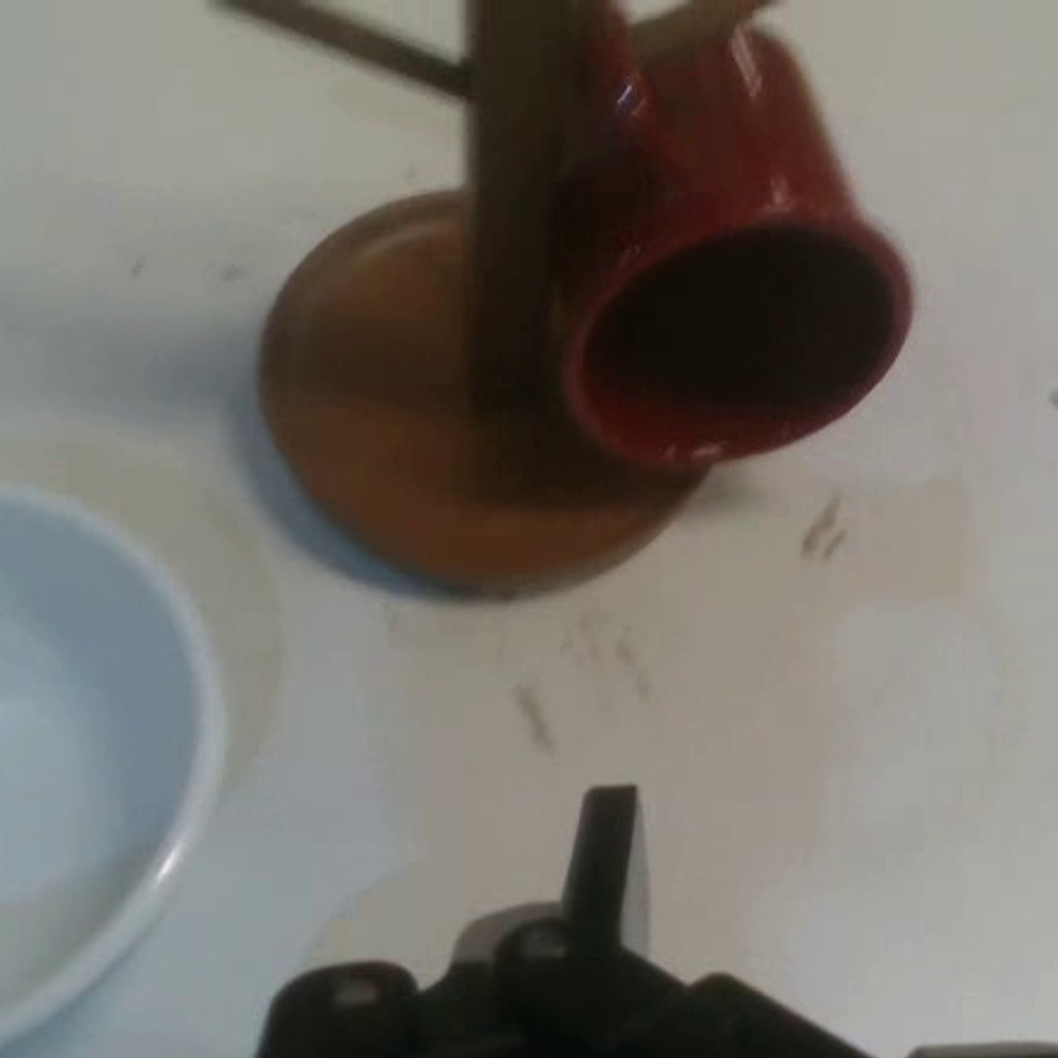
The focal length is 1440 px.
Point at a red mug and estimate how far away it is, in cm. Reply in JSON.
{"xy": [733, 300], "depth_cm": 43.9}
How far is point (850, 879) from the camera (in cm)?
41.5
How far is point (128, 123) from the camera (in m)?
0.51
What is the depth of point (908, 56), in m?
0.57
